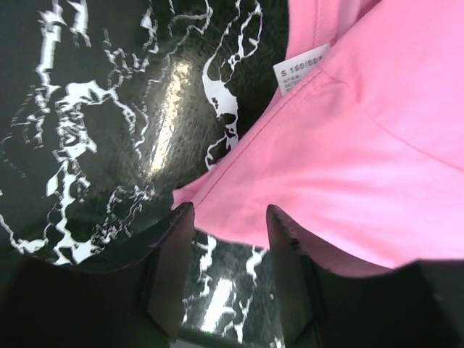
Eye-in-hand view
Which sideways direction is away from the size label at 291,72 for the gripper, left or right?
Left

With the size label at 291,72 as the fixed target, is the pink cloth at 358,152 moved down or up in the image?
Up

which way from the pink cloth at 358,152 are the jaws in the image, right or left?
Left

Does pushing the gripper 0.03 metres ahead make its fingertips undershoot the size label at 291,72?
Yes

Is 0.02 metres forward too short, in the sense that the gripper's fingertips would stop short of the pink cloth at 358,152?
Yes

